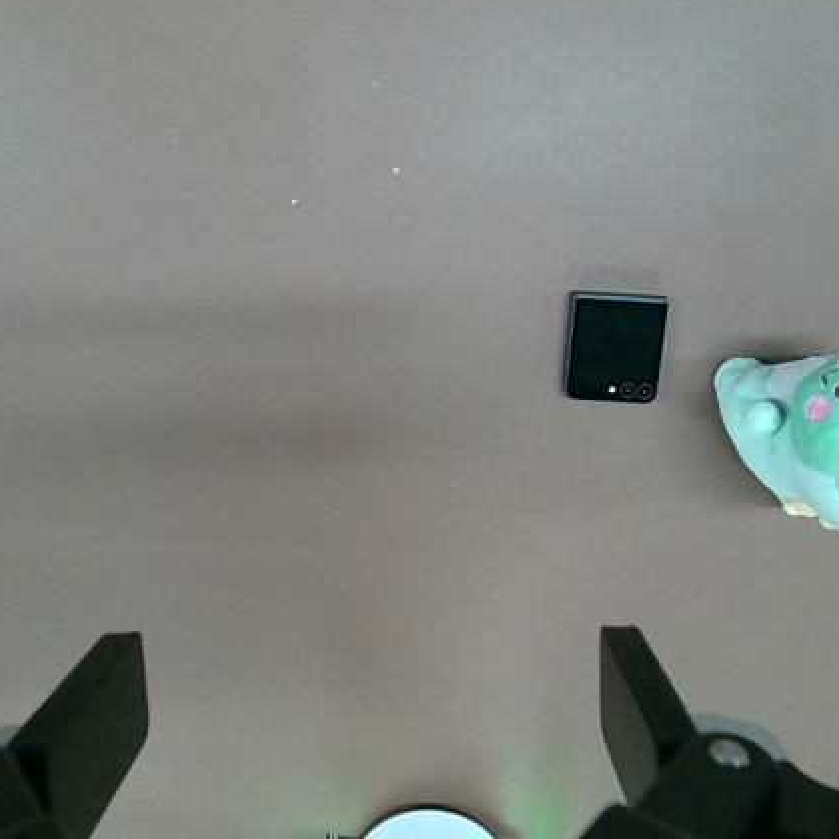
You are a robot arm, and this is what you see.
Question: What gripper opening do I need for the phone in millimeters?
Answer: 75 millimeters

